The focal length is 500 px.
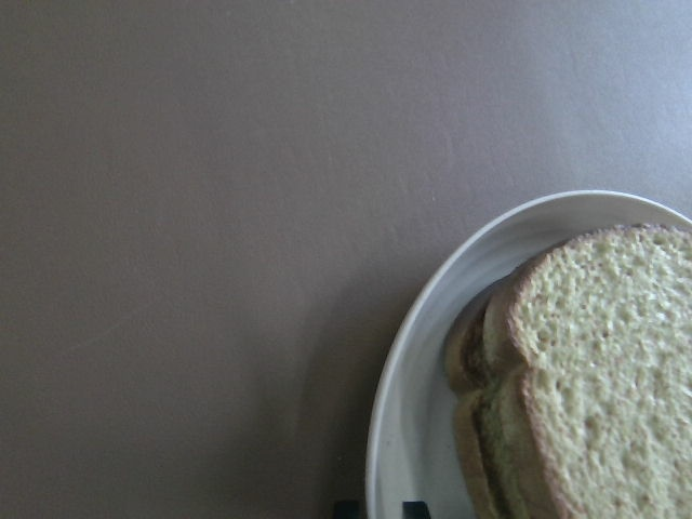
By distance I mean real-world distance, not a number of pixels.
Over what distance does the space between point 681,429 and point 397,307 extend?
0.315 feet

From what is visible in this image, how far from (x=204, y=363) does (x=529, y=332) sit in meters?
0.10

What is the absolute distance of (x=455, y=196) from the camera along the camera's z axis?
7.93 inches

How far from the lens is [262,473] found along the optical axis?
0.16m

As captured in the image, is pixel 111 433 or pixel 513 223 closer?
pixel 111 433

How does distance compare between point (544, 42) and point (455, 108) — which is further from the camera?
point (544, 42)

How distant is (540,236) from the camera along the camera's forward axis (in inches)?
7.62

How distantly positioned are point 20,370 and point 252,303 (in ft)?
0.23

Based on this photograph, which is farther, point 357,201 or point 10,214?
point 357,201

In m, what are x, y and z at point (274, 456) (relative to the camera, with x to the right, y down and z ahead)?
(-0.024, 0.063, 0.164)

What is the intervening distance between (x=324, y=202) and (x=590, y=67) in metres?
0.15

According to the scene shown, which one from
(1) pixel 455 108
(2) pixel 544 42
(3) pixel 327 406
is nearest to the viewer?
(3) pixel 327 406

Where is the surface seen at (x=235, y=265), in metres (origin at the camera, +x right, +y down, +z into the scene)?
(-0.038, 0.001, 0.170)

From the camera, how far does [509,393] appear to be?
0.496 feet

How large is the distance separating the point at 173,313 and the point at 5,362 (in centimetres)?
4.8

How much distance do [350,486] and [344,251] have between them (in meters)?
0.08

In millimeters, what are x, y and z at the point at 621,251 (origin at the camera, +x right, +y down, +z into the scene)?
(91, -4, 166)

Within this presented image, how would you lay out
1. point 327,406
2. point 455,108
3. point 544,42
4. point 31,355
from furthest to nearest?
point 544,42
point 455,108
point 327,406
point 31,355

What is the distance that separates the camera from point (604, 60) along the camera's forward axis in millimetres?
240

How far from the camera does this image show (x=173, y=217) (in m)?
0.17

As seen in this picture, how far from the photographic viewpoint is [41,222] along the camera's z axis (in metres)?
0.15

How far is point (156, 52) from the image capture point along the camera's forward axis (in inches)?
6.77

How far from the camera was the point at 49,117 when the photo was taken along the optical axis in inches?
6.22
